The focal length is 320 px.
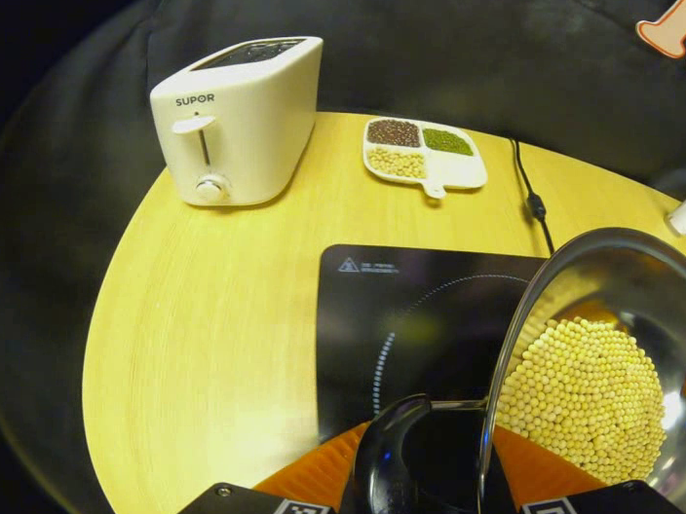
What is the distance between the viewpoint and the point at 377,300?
0.208 meters

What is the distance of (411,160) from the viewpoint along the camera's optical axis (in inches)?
13.84

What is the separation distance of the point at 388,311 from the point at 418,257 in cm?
5.6

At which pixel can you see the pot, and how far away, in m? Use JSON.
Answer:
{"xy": [630, 324], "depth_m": 0.158}

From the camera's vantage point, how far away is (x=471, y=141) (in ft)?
1.307

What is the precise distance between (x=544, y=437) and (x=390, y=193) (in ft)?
0.962

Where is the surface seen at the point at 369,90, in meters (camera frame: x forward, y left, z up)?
(0.402, -0.021, 0.281)

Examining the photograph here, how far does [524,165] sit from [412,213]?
0.795ft

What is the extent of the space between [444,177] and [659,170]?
55.6 centimetres

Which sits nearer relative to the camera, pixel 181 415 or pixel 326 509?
pixel 326 509

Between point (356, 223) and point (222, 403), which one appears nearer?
point (222, 403)

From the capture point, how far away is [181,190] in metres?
0.275

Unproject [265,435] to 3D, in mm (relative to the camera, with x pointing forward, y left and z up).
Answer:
(179, 63, -134)

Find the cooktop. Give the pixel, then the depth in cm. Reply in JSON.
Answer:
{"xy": [406, 315], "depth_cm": 20.1}

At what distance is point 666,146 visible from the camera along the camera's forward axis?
323 millimetres

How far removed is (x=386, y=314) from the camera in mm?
201

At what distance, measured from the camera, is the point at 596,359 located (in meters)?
0.149

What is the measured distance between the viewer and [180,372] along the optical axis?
0.663 ft

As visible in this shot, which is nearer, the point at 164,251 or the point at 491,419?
the point at 491,419
